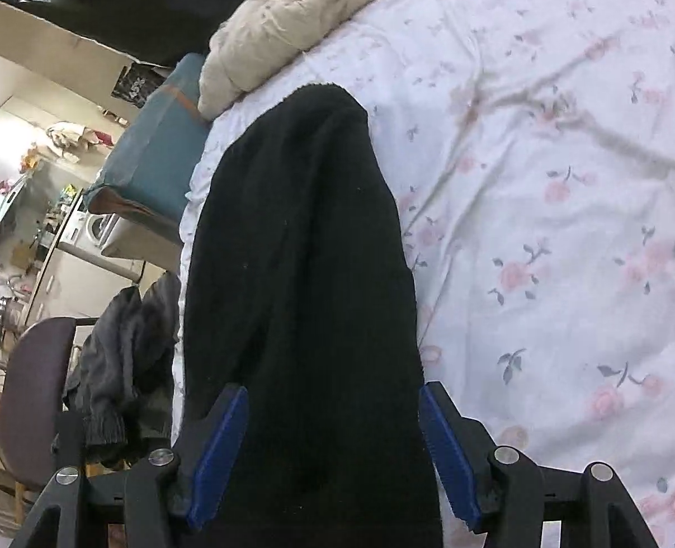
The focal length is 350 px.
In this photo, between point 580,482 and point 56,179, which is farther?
point 56,179

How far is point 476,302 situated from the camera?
0.209 metres

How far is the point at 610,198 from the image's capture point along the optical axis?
166 mm

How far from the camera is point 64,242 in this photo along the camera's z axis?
202.8 centimetres

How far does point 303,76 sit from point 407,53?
0.271m

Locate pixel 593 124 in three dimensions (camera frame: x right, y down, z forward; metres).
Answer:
(0.192, -0.118, 0.187)

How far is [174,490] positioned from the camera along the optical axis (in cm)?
6.1

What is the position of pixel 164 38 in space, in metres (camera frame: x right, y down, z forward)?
(-0.634, -0.895, 0.932)

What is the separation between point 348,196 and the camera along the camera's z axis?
0.942 ft

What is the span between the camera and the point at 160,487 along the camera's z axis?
59 mm

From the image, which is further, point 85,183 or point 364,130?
point 85,183

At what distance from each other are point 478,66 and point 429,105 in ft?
0.239

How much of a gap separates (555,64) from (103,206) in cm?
68.3

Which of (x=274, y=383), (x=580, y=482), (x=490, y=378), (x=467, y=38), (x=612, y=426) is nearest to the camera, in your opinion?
(x=580, y=482)

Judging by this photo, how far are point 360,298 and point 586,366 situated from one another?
156 millimetres

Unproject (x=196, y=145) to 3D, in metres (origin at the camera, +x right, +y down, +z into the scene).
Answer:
(-0.344, -0.323, 0.753)

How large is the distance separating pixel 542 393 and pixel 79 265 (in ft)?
9.398

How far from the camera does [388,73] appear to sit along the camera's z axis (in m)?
0.395

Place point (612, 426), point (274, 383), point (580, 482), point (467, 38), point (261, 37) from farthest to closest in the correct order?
point (261, 37), point (467, 38), point (274, 383), point (612, 426), point (580, 482)

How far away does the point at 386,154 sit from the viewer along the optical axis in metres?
0.333

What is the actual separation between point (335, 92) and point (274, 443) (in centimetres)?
36.5

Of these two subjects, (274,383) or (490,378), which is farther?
(274,383)

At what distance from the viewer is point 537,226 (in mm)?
199
